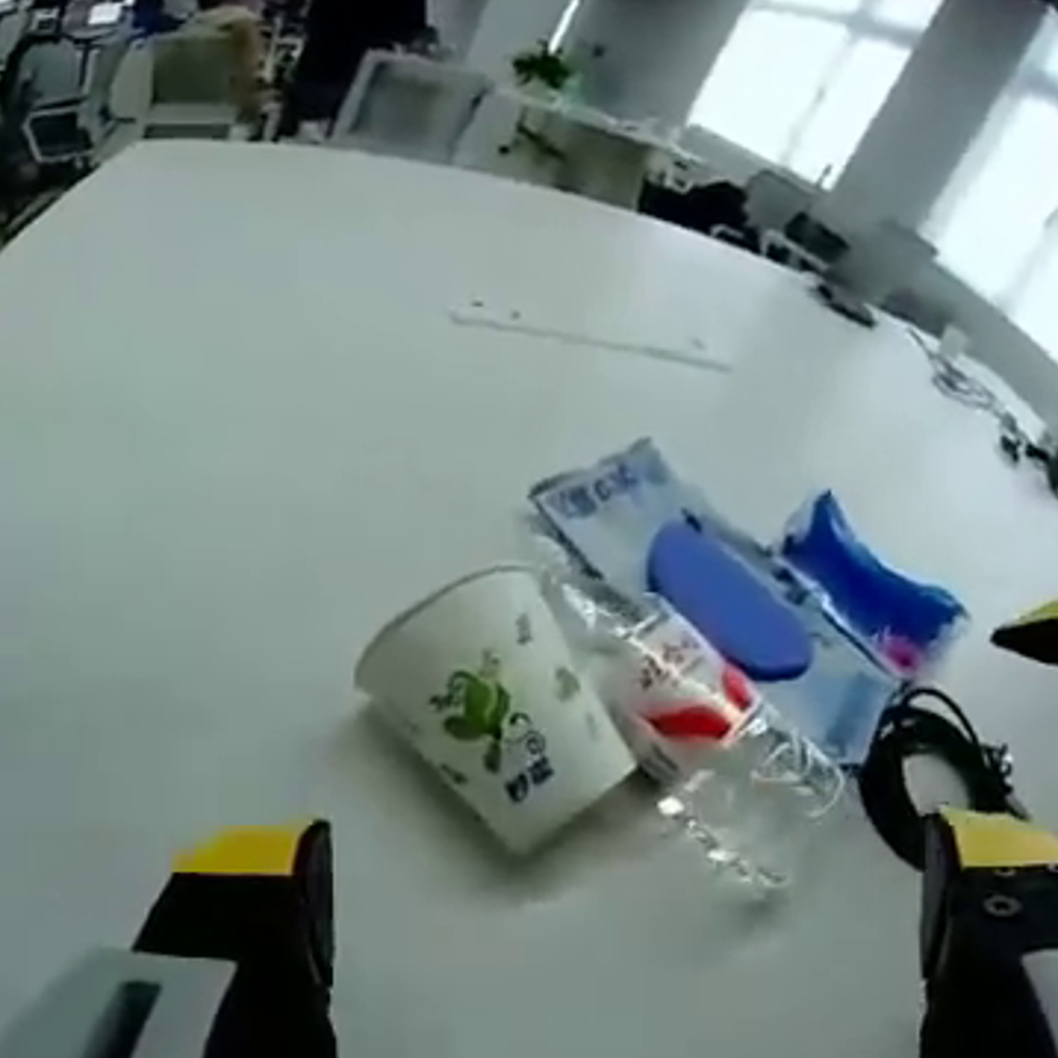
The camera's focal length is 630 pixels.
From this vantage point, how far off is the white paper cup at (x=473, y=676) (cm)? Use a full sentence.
The distance from the camera to the white paper cup at (x=473, y=676) comes out to 18.4 centimetres.
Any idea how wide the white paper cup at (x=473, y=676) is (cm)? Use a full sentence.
For the white paper cup at (x=473, y=676), the width is 8.0 centimetres.
